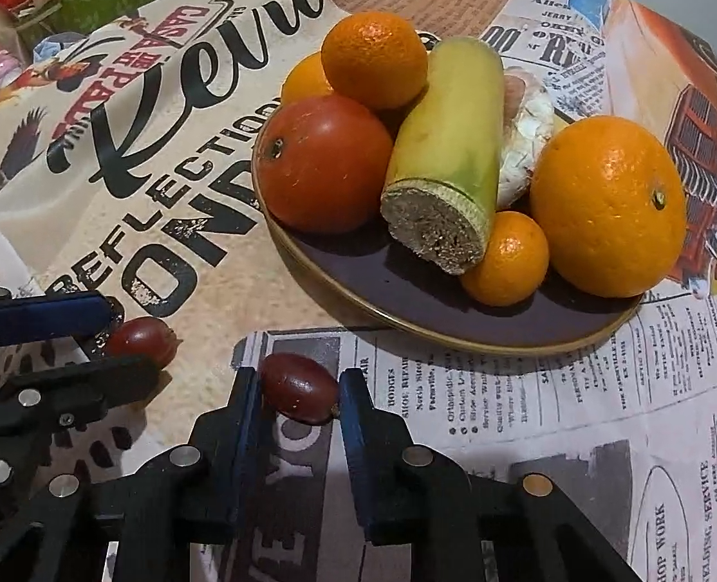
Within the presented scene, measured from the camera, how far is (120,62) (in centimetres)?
24.8

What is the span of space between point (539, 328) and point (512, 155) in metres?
0.068

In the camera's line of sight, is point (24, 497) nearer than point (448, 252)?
Yes

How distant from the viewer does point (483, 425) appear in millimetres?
122

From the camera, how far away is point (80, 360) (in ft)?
0.435

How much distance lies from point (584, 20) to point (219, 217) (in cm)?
39.5

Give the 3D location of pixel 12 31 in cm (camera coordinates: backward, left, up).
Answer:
(-80.7, 123.7, 99.4)

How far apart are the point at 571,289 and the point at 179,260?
161mm

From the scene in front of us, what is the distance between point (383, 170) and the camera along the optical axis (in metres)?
0.124

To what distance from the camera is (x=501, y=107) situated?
0.442 ft

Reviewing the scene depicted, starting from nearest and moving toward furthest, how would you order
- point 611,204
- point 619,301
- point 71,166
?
1. point 611,204
2. point 619,301
3. point 71,166

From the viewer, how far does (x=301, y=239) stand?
0.448 ft

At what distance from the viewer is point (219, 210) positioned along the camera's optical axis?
0.564 feet

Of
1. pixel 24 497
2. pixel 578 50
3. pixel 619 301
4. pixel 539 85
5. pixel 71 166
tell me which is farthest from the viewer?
pixel 578 50

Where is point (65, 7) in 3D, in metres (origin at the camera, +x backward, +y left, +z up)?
(-0.763, 0.887, 0.928)

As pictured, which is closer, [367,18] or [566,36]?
[367,18]

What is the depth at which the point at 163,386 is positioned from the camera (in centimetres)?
12.9

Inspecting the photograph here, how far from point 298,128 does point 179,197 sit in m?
0.093

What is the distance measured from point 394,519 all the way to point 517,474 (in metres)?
0.065

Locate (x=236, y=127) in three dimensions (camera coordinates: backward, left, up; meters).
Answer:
(-0.208, 0.068, 0.095)

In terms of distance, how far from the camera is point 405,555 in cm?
9.9

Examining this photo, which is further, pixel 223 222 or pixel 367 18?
pixel 223 222

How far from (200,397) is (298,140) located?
93 millimetres
